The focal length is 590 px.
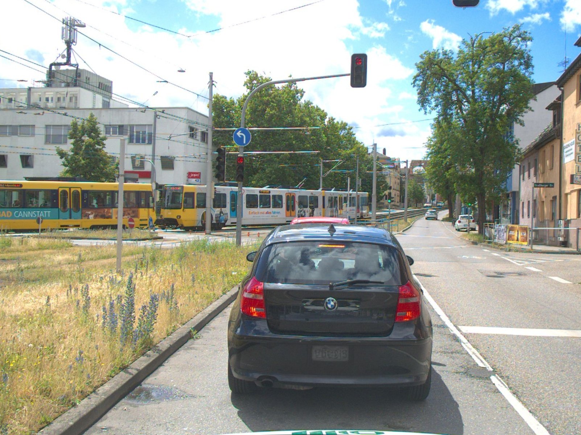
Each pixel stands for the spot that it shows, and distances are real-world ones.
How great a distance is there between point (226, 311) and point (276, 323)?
4854mm

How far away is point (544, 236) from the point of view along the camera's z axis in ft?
117

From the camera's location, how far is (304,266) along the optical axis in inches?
198

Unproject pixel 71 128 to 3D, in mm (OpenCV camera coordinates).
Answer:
(-22775, -8820, 61702)

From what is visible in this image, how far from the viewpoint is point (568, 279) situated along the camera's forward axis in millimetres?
14663

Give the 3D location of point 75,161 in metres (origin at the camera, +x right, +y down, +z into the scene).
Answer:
(-22.27, -5.54, 61.39)

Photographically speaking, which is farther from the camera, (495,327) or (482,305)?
(482,305)

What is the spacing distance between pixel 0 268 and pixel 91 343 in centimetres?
1059

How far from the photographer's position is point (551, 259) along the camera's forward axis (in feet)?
69.2

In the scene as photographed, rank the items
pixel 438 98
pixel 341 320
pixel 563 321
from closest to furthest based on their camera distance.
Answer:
pixel 341 320 → pixel 563 321 → pixel 438 98

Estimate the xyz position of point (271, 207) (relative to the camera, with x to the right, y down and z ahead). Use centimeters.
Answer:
(-165, -86, 5226)

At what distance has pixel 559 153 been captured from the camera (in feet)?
105

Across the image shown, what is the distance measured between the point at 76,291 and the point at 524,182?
40.3 meters

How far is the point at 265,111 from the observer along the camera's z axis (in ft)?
249

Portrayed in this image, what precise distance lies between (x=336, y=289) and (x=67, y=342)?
311cm

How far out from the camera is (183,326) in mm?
7401

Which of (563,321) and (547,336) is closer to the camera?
(547,336)

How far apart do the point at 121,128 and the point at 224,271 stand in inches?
2455

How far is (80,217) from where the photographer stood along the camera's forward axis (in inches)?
1582

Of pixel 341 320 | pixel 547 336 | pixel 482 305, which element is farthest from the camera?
pixel 482 305

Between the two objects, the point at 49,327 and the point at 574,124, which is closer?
the point at 49,327

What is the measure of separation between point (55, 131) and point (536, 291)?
70.9 meters

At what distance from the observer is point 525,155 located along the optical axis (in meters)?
41.5
